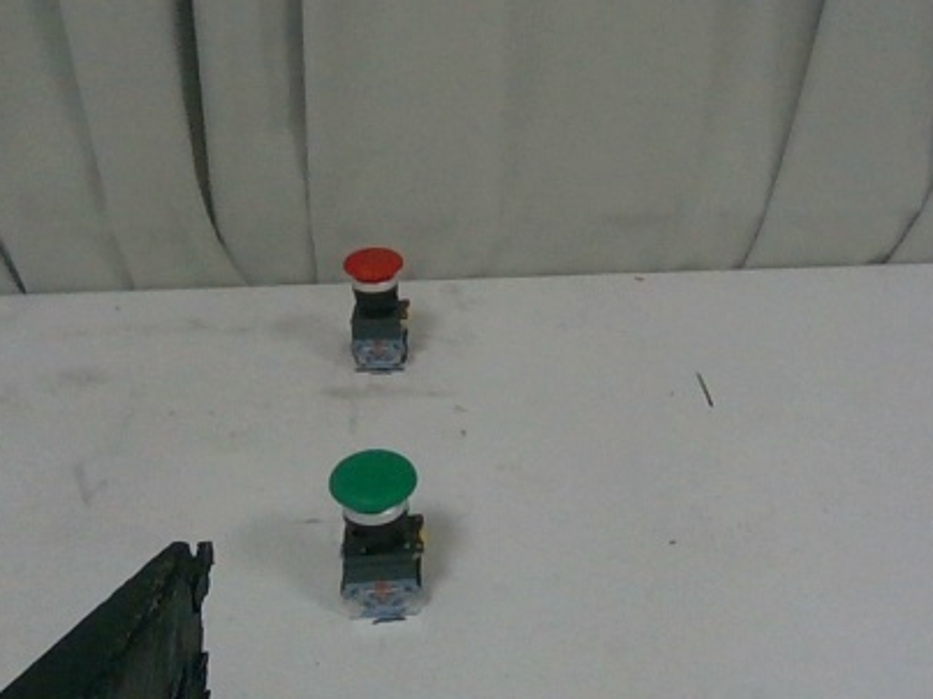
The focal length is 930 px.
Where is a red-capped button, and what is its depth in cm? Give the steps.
Position in the image: (371, 265)
Endpoints: (343, 266), (401, 266)
Apparent size = 401 - 343 = 58 px
Physical size: about 3.6 cm
Distance from the camera = focal length * physical size / apparent size = 930 * 3.6 / 58 = 57.7 cm
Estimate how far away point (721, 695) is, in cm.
39.3
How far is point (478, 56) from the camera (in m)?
0.605
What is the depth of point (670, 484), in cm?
51.0
